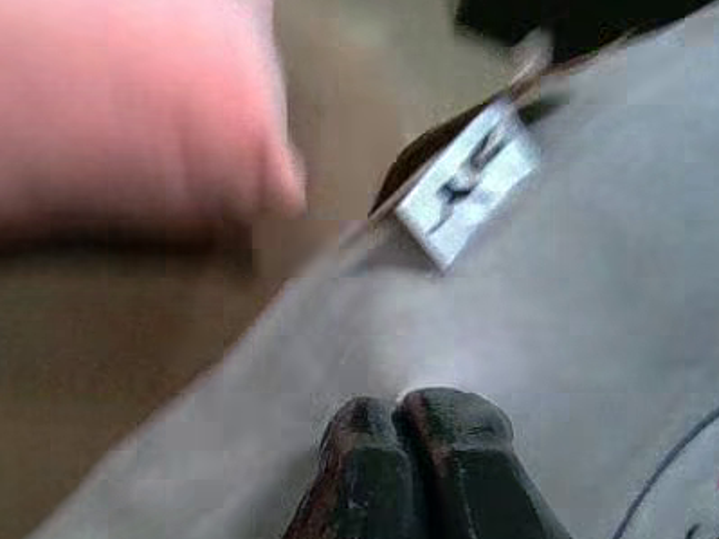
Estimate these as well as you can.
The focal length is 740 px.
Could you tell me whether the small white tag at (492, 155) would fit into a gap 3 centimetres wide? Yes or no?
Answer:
Yes
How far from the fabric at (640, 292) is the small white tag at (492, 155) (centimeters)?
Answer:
3.8 centimetres or so.
